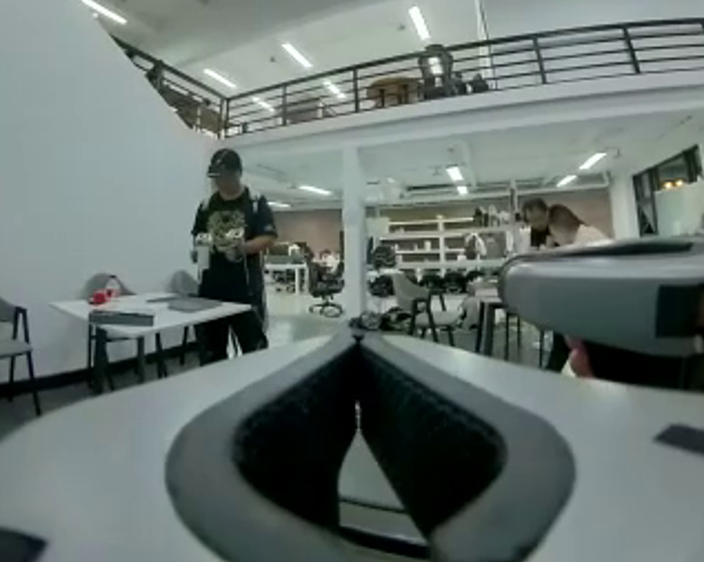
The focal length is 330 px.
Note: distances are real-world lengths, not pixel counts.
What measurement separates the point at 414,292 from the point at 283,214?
21.413 ft

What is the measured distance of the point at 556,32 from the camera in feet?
9.932

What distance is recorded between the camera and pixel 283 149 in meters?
4.470

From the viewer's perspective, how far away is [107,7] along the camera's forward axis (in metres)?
4.051

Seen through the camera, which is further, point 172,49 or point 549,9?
point 172,49

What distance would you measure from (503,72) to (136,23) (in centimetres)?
733.6

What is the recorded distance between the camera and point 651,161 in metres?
5.436

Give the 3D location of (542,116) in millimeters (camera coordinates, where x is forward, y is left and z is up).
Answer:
(3184, -2218, 1738)

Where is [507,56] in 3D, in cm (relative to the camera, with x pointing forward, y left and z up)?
(344.5, -209.4, 278.0)

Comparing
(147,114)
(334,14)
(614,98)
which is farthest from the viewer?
(334,14)

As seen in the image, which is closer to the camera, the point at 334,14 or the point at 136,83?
the point at 136,83

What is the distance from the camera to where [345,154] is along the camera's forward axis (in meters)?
4.123

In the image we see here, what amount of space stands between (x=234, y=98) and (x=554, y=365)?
5771 millimetres

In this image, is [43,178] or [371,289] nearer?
[43,178]

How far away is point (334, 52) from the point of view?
619.9 cm

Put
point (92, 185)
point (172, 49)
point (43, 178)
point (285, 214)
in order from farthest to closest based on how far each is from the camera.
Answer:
point (285, 214), point (172, 49), point (92, 185), point (43, 178)

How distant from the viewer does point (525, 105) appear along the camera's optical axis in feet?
10.559

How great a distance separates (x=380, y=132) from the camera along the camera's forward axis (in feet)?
12.895

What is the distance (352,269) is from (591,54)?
163.40 inches

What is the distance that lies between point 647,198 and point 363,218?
6.893 meters

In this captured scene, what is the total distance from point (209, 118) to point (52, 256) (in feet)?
13.853

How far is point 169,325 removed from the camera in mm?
1189

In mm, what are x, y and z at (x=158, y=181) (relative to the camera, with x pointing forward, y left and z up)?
(2603, 1712, 796)
